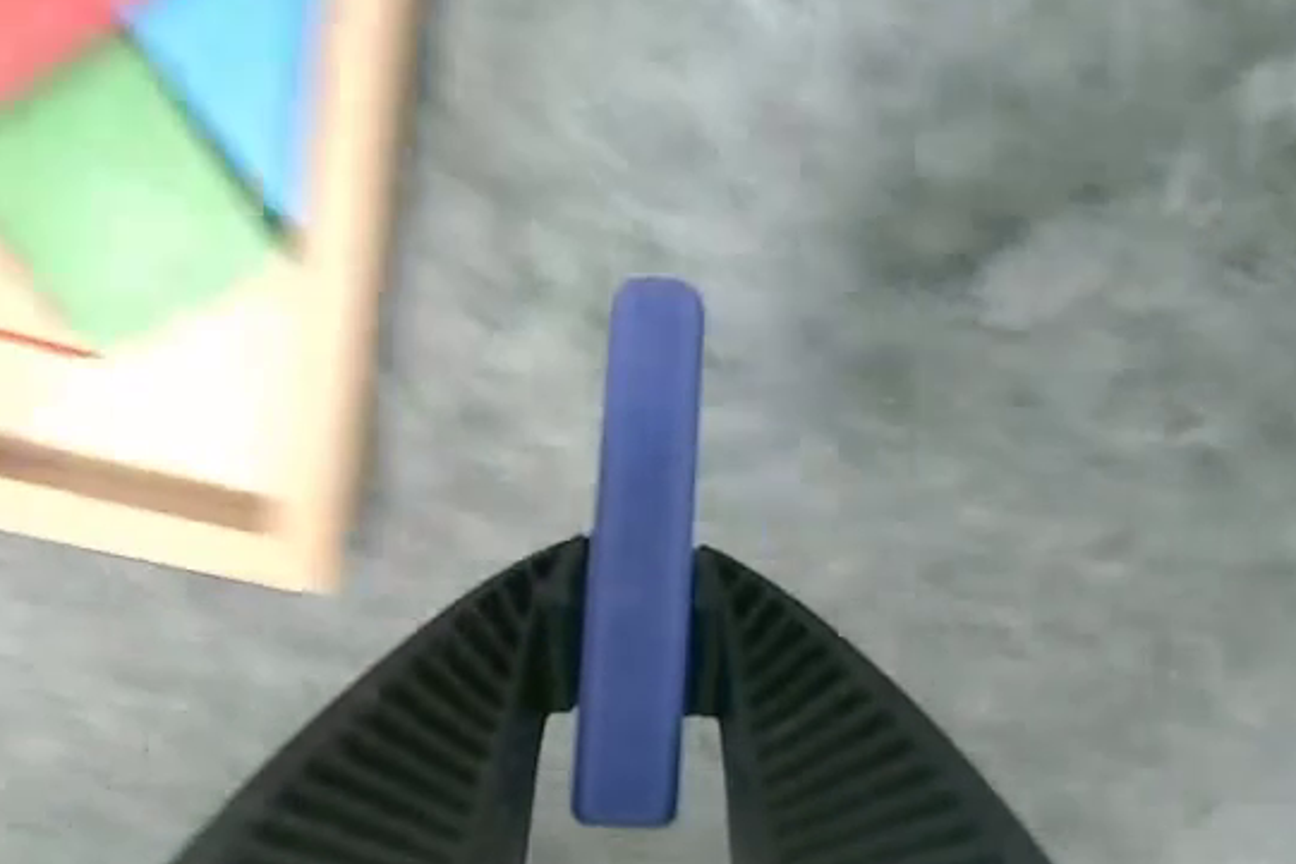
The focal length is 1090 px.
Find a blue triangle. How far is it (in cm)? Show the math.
Position in the image: (231, 25)
Edges: (131, 28), (314, 48)
Size in the image = √((314 − 131)² + (48 − 28)²) = 184 px
Physical size ≈ 2.5 cm
Distance = focal length × physical size ÷ size in the image = 1090 × 2.5 ÷ 184 = 14.8 cm
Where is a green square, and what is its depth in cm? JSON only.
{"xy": [128, 221], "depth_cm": 16.2}
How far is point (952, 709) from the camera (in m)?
0.20
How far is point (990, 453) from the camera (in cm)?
18.3
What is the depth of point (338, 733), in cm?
9.3
